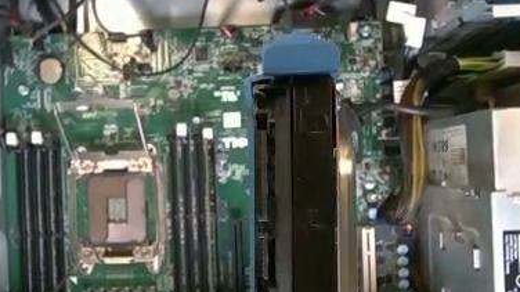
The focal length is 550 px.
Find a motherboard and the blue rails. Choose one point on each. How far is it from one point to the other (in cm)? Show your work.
Motherboard: at (143, 212), depth ≈ 43.6 cm
Blue rails: at (295, 60), depth ≈ 12.7 cm
Offset in the image plane ≈ 12.1 cm
Depth offset = 43.6 − 12.7 = 30.9 cm
Distance = √(offset in the image plane² + depth offset²) = √(12.1² + 30.9²) = 33.2 cm
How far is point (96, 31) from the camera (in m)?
0.45
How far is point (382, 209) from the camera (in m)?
0.37
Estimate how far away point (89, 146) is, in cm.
44.2
